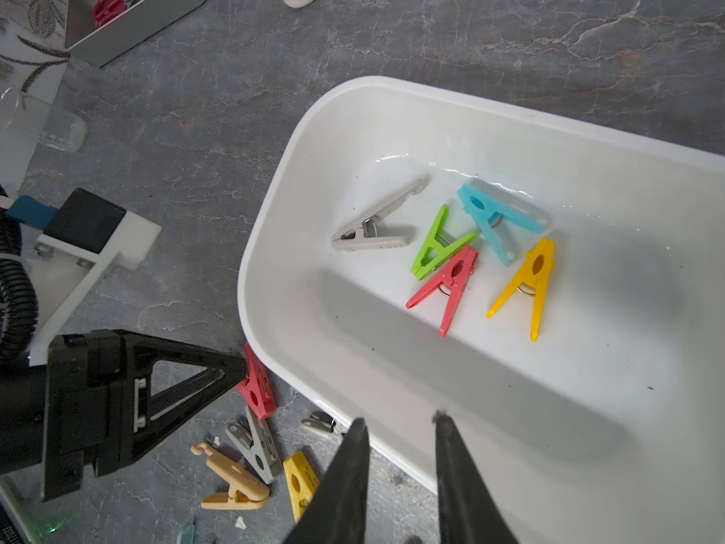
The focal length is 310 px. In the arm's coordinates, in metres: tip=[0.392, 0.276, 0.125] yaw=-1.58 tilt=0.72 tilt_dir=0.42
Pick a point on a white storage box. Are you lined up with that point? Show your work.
White storage box: at (259, 245)
Going straight down, the gripper lands at: (455, 381)
Error right in the image ≈ -0.105 m
Error up in the image ≈ 0.076 m
Image right, in the arm's axes = (cos(yaw), sin(yaw)) = (cos(-1.58), sin(-1.58)) = (-0.009, -1.000)
Image up, in the arm's axes = (-sin(yaw), cos(yaw)) = (1.000, -0.009)
Move = error right × image right + error up × image up = -0.105 × (-0.009, -1.000) + 0.076 × (1.000, -0.009) = (0.077, 0.104) m
Goal = tip + move = (0.392, 0.276) + (0.077, 0.104) = (0.469, 0.380) m
Distance to move = √(0.077² + 0.104²) = 0.129 m
Lined up (within 0.02 m)? 0.129 ≥ 0.02, so no
